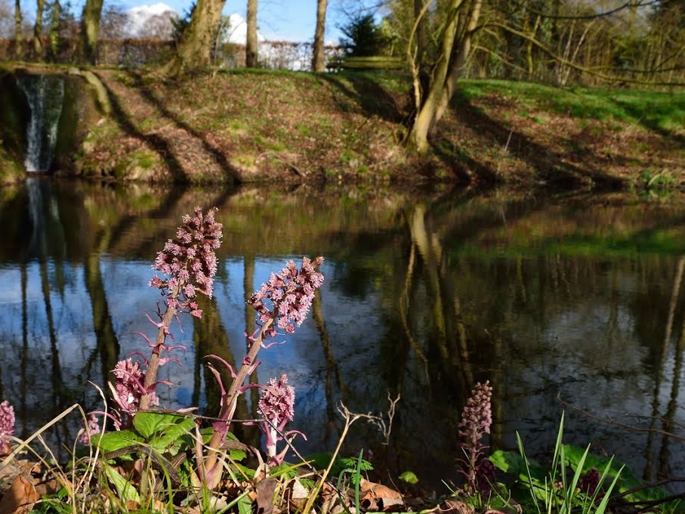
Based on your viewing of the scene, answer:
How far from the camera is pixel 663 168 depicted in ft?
76.8

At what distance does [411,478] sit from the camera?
381cm

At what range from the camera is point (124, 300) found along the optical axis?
7.24 meters

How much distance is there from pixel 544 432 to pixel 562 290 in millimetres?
4208

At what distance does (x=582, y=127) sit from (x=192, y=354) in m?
23.2

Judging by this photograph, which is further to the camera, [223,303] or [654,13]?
[654,13]

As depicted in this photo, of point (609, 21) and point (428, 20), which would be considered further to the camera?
point (428, 20)

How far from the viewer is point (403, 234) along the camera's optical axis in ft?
40.0

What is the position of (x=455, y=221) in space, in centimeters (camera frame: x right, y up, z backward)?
(218, 68, -1373)

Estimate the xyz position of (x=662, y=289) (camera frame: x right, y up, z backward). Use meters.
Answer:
(3.86, -0.39, -8.65)

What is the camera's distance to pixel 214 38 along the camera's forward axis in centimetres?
3048

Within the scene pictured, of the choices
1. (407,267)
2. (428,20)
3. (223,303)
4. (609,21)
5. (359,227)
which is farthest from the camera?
(428,20)

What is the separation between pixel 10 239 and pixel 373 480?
866cm

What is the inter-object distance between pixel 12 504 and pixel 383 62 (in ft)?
102

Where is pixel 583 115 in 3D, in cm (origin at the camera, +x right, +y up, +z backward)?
(899, 529, -2670)

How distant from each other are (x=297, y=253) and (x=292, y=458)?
608cm

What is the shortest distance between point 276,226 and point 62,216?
4090 millimetres

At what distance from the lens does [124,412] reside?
228cm

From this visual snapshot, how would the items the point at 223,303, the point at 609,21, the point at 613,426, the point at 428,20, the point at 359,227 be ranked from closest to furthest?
the point at 613,426
the point at 223,303
the point at 359,227
the point at 609,21
the point at 428,20

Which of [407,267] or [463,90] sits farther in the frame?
[463,90]

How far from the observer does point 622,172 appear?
23.5 m

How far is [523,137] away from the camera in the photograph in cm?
2511

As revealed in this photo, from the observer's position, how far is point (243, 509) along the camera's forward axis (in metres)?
1.98
